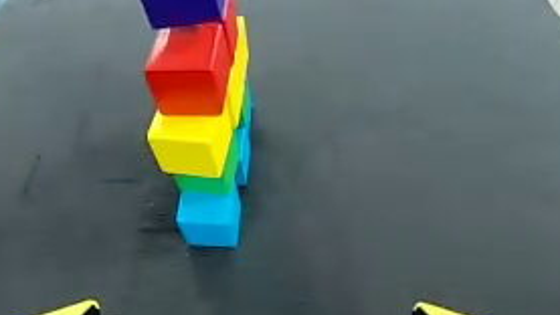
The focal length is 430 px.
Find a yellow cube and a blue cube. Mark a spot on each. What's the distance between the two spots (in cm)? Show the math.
Yellow cube: pixel (191, 144), depth ≈ 18.8 cm
Blue cube: pixel (205, 215), depth ≈ 23.0 cm
Offset in the image plane ≈ 3.8 cm
Depth offset = 23.0 − 18.8 = 4.2 cm
Total distance = √(offset in the image plane² + depth offset²) = √(3.8² + 4.2²) = 5.7 cm
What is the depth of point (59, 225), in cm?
26.9
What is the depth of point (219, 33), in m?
0.187
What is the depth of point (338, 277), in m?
0.231
